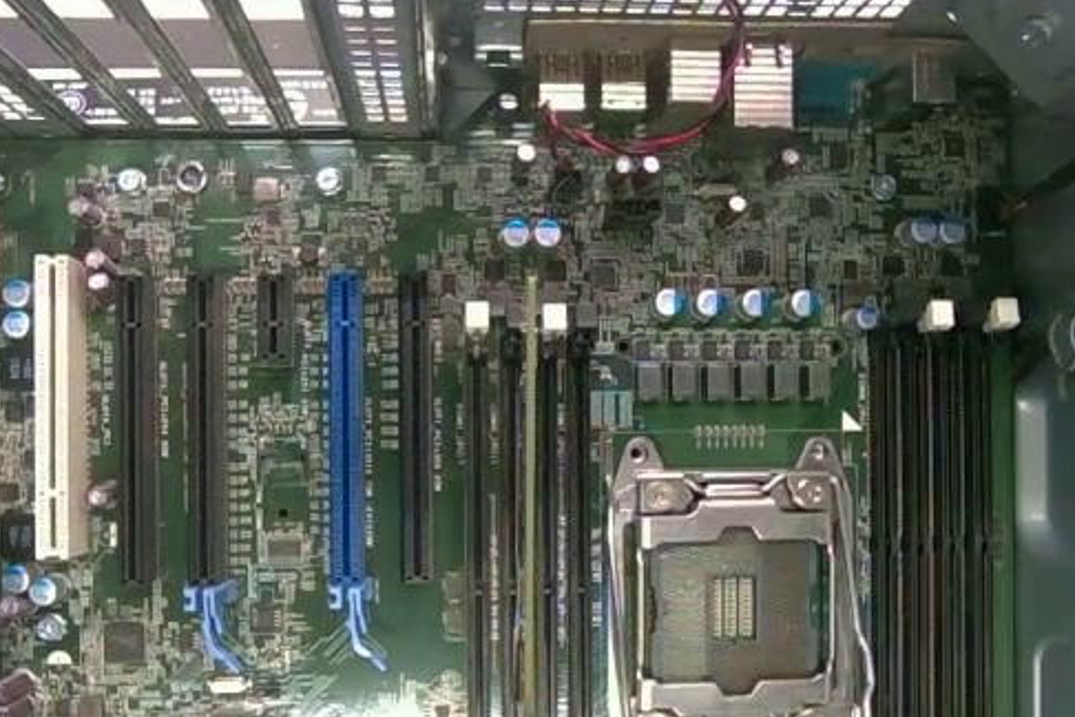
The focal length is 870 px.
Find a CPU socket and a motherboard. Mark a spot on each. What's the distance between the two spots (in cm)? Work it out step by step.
CPU socket: pixel (739, 647), depth ~ 26.6 cm
Motherboard: pixel (381, 448), depth ~ 26.4 cm
Difference across the image ~ 12.5 cm
Depth difference = 26.6 - 26.4 = 0.2 cm
Distance = sqrt(difference across the image**2 + depth difference**2) = sqrt(12.5**2 + 0.2**2) = 12.5 cm
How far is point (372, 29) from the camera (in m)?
0.193
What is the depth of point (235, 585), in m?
0.262
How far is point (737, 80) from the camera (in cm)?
24.0
